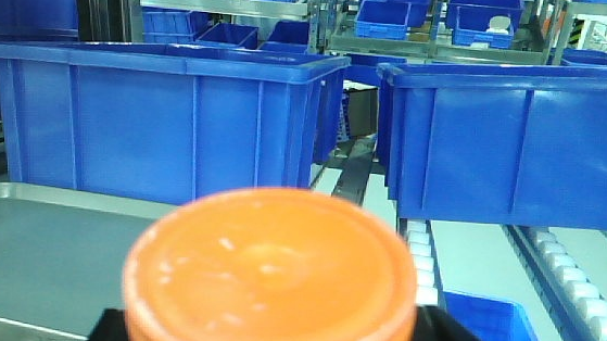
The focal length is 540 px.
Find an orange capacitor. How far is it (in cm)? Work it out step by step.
Pixel: (269, 280)
Edges: (127, 331), (413, 331)
Span in the image = 413 - 127 = 286 px
Real span: about 4.3 cm
Distance = focal length * real span / span in the image = 540 * 4.3 / 286 = 8.1 cm
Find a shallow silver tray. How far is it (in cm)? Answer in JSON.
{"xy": [26, 248], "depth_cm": 47.6}
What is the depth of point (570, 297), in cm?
51.0
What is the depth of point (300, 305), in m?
0.078
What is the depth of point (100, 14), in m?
0.919
